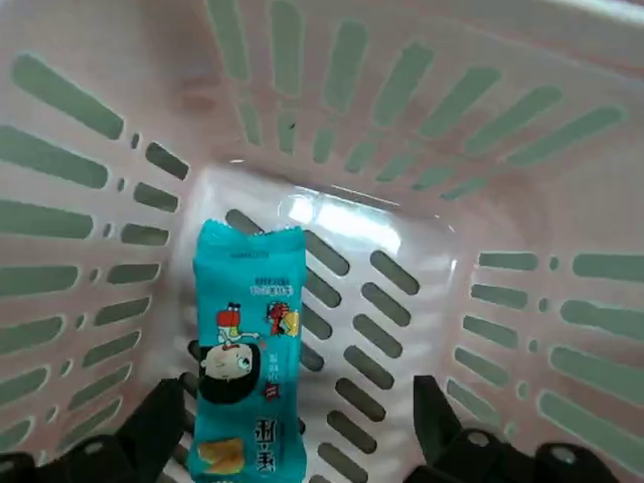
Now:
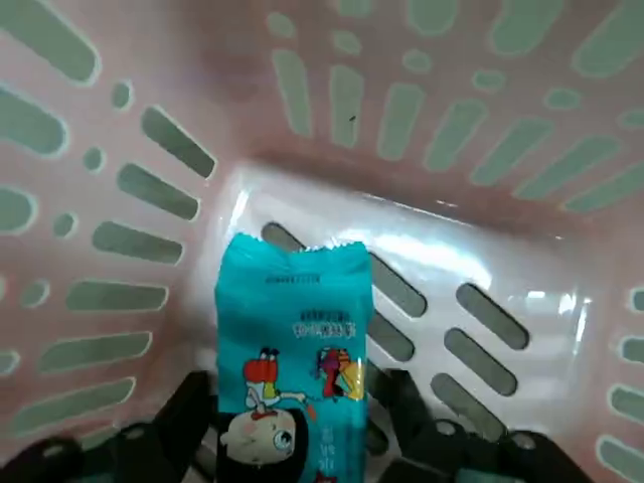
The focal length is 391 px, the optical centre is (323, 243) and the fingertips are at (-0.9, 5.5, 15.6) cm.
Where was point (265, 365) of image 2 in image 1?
[231, 314]
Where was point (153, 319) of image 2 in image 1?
[150, 286]
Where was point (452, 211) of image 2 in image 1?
[367, 200]
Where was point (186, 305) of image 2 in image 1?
[172, 274]
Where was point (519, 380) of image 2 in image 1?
[412, 315]
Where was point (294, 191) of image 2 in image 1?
[250, 185]
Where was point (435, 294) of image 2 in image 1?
[355, 259]
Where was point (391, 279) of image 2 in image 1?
[324, 249]
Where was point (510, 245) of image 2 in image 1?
[407, 222]
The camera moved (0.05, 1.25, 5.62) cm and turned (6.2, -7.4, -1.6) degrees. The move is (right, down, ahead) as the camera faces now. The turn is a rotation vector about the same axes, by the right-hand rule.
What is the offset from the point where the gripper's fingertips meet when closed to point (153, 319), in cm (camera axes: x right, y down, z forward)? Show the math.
Same point in image 1: (150, 286)
Lens distortion: small
Corrected for the turn = (150, 286) rotated by (-6.2, 7.4, 1.6) degrees = (203, 322)
Shift in x = 203 − 153 = 50 px
Pixels from centre = 203 − 323 = -120 px
Depth = (focal length × move right − pixels from centre × move ahead) / shift = (391 × 0.05 − (-120) × 5.62) / 50 = (19.55 − (-674.4)) / 50 = 693.95 / 50 = 13.9 cm
Right of the camera = (x − centre x) × depth / focal length = (153 − 323) × 13.9 / 391 = -6.0 cm
Down from the camera = (y − centre y) × depth / focal length = (319 − 243) × 13.9 / 391 = 2.7 cm
Offset = (right, down, depth) − fingertips = (-6.0, 2.7, 13.9) − (-0.9, 5.5, 15.6) = (-5.1, -2.8, -1.7) cm
Between the fingers? no
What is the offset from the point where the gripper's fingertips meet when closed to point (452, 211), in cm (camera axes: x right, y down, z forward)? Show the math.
Same point in image 1: (367, 200)
Lens distortion: small
Corrected for the turn = (367, 200) rotated by (-6.2, 7.4, 1.6) degrees = (419, 244)
Shift in x = 419 − 452 = -33 px
Pixels from centre = 419 − 323 = 96 px
Depth = (focal length × move right − pixels from centre × move ahead) / shift = (391 × 0.05 − 96 × 5.62) / (-33) = (19.55 − 539.52) / (-33) = -519.97 / (-33) = 15.8 cm
Right of the camera = (x − centre x) × depth / focal length = (452 − 323) × 15.8 / 391 = 5.2 cm
Down from the camera = (y − centre y) × depth / focal length = (211 − 243) × 15.8 / 391 = -1.3 cm
Offset = (right, down, depth) − fingertips = (5.2, -1.3, 15.8) − (-0.9, 5.5, 15.6) = (6.1, -6.8, 0.2) cm
Between the fingers? no
